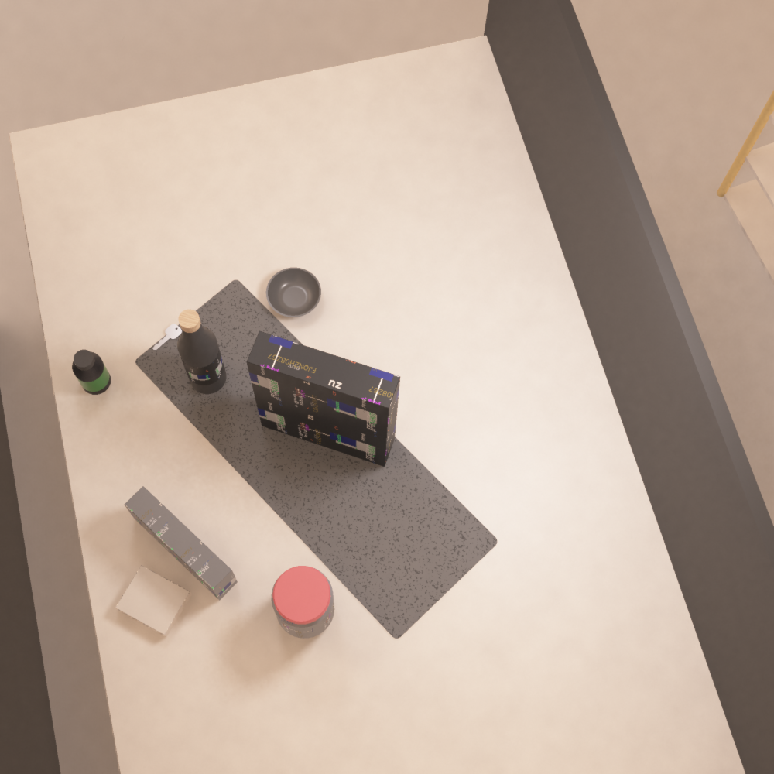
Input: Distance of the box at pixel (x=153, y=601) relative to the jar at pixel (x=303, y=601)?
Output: 0.25 m.
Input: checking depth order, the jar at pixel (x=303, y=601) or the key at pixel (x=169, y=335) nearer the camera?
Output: The jar.
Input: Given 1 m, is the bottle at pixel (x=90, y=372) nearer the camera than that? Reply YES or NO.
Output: NO.
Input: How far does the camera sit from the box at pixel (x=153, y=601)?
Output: 1.75 m.
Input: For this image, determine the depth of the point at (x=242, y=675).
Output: 1.74 m.
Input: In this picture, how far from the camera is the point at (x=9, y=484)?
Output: 2.50 m.
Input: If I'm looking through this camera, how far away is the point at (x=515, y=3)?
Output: 1.93 m.
